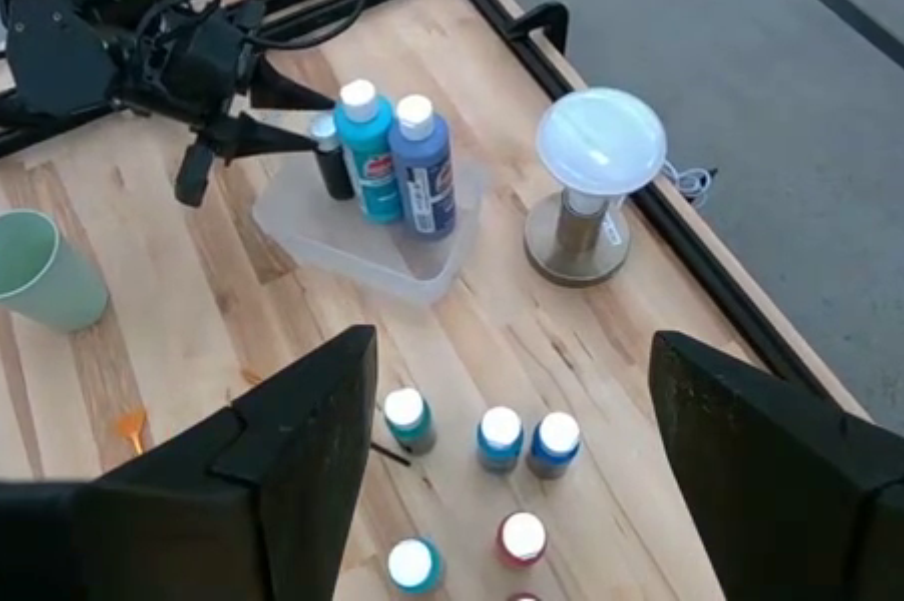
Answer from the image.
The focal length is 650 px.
[INFO] tool tip to the blue bottle at (363, 111): 16.6 inches
